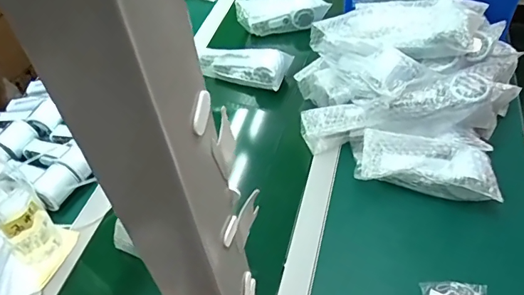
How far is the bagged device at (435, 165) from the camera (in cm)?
68.3
